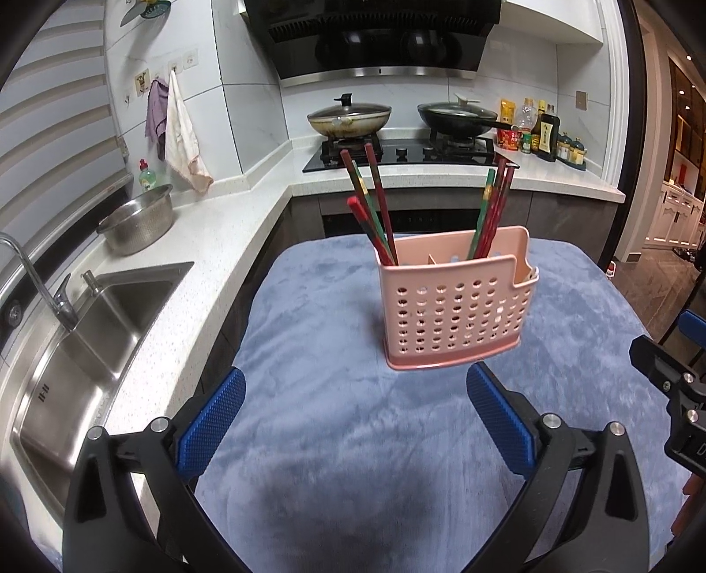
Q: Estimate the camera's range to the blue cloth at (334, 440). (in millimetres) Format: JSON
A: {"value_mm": 259}
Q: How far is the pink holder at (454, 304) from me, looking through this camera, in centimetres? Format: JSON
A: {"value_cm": 26.0}
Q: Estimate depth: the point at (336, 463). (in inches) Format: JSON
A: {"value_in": 9.4}
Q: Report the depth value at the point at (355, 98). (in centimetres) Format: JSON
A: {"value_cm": 105.5}
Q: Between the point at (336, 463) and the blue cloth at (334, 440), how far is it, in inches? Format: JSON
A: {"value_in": 1.0}
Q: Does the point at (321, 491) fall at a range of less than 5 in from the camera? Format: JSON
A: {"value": false}
